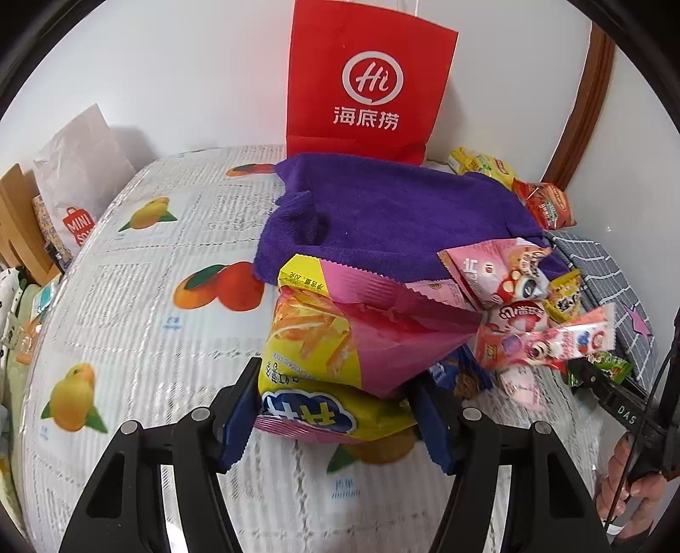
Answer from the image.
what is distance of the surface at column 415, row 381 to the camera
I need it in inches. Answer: 3.6 in
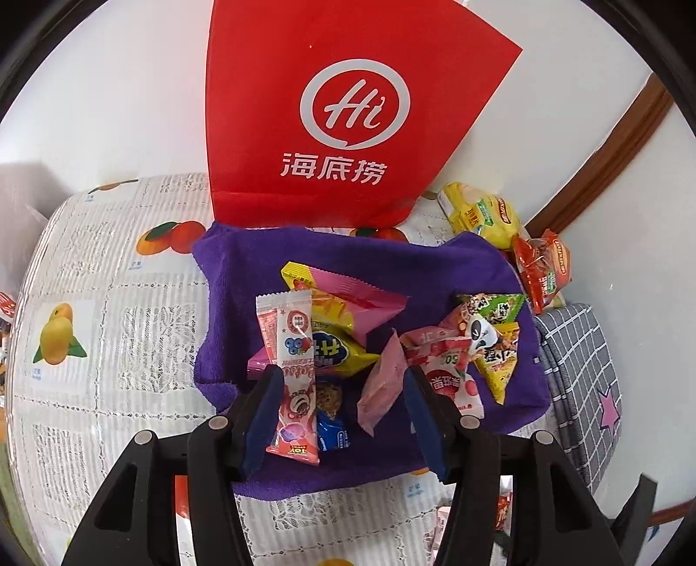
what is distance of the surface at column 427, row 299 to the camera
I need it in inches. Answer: 11.1 in
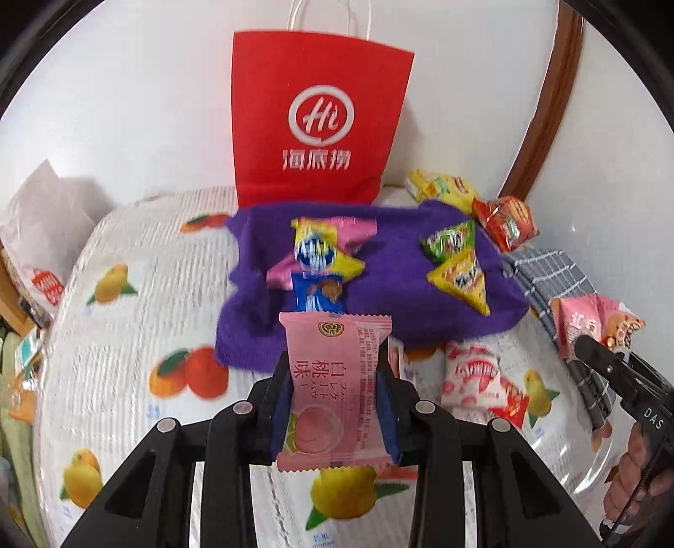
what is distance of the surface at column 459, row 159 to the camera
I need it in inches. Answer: 19.4 in
